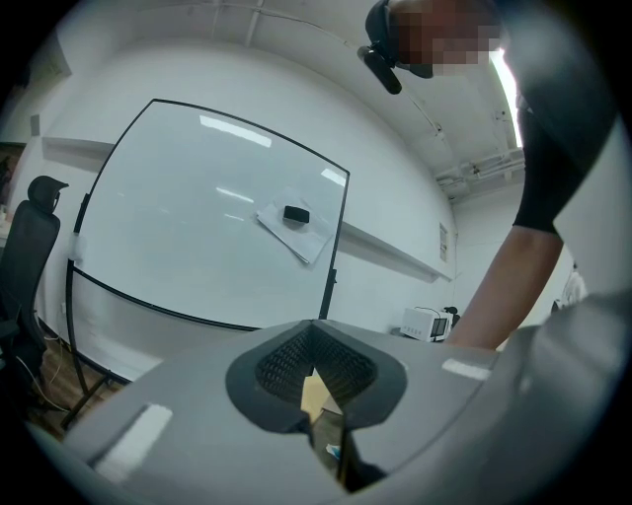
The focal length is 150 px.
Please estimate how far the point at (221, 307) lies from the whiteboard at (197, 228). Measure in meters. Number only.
0.313
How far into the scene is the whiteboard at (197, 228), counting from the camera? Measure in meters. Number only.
0.471
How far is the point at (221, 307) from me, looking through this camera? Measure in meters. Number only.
0.494
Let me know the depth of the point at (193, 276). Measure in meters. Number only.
0.456
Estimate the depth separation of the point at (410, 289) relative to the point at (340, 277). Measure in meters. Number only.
0.472
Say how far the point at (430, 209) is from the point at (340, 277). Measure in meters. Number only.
1.727
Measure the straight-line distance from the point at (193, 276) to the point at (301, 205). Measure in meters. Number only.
0.537
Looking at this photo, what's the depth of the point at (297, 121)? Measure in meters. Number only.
0.878
